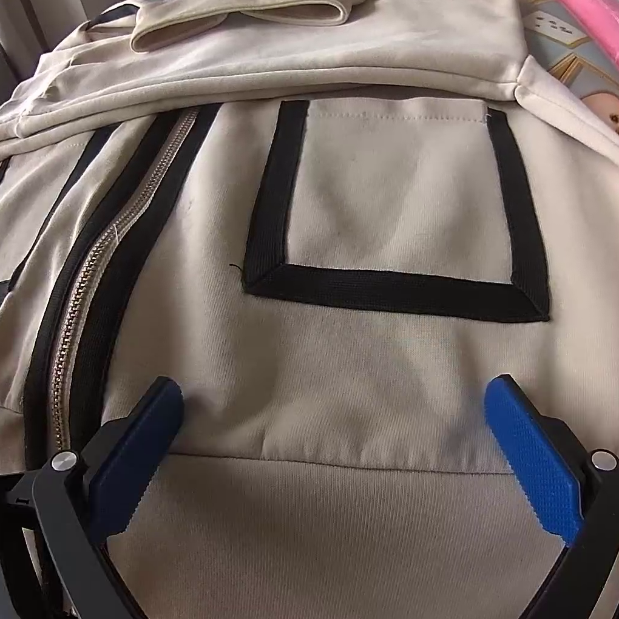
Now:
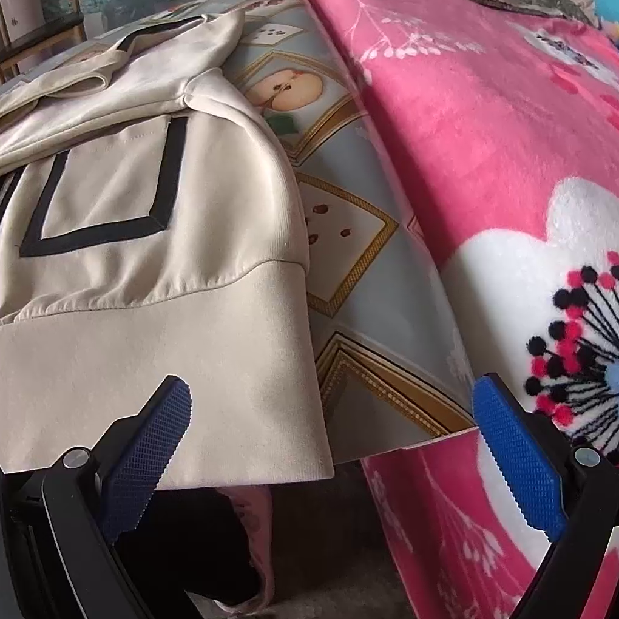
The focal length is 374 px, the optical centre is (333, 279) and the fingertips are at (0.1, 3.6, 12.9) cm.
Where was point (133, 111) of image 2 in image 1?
[433, 78]
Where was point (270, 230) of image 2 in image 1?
out of view
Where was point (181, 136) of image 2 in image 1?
[512, 145]
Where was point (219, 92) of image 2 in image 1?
[577, 105]
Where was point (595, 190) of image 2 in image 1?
out of view
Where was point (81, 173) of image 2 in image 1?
[344, 149]
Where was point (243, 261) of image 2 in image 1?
out of view
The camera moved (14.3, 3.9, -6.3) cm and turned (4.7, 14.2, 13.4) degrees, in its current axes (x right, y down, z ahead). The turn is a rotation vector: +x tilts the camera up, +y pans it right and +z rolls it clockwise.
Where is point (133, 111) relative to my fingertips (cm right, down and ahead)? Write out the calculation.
Same point in image 1: (433, 78)
Lens distortion: too large to triangulate
Depth ≈ 24.6 cm
Right of the camera ≈ -16.0 cm
Down from the camera ≈ -13.4 cm
From the fingertips = (right, down, depth) - fingertips = (-16.0, -13.4, 24.6) - (0.1, 3.6, 12.9) = (-16.1, -17.0, 11.7) cm
Between the fingers? no
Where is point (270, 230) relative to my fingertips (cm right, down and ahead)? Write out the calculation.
Same point in image 1: out of view, so can't triangulate
Depth ≈ 16.2 cm
Right of the camera = (x - centre x) * depth / focal length = (270 - 333) * 16.2 / 374 = -2.7 cm
Down from the camera = (y - centre y) * depth / focal length = (230 - 279) * 16.2 / 374 = -2.1 cm
From the fingertips = (right, down, depth) - fingertips = (-2.7, -2.1, 16.2) - (0.1, 3.6, 12.9) = (-2.8, -5.7, 3.3) cm
Between the fingers? no
